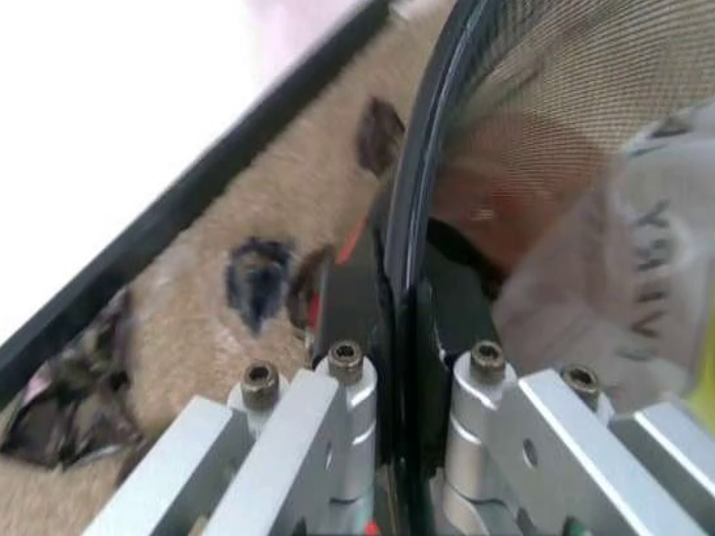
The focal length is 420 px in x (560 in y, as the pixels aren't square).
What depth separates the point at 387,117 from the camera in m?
0.43

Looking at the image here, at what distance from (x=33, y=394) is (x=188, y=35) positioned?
26.8 cm

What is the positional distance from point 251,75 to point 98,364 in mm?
232

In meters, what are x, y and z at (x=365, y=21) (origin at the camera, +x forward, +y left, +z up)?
(0.399, -0.008, 0.176)

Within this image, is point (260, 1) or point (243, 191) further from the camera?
point (243, 191)

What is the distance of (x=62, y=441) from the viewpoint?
35.6 centimetres

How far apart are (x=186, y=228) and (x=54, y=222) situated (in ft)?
0.44

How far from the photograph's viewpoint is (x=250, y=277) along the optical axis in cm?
40.4

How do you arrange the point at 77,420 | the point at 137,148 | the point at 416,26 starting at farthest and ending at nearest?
the point at 416,26
the point at 77,420
the point at 137,148

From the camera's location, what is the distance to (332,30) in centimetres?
36.9

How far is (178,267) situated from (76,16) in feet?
0.72

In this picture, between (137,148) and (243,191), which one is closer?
(137,148)

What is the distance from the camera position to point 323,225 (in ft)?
1.35

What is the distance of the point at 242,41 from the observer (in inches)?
11.73

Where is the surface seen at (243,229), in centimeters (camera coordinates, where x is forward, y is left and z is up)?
(41.0, 11.0, 2.8)

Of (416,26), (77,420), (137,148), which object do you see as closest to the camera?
(137,148)

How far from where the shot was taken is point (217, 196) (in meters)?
0.40

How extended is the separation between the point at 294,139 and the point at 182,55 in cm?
16.3

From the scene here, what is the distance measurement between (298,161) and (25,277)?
0.757 ft

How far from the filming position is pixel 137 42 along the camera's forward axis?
0.764 feet

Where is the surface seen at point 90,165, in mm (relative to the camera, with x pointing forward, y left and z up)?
(260, 166, 48)

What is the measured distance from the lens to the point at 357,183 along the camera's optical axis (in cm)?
42.0
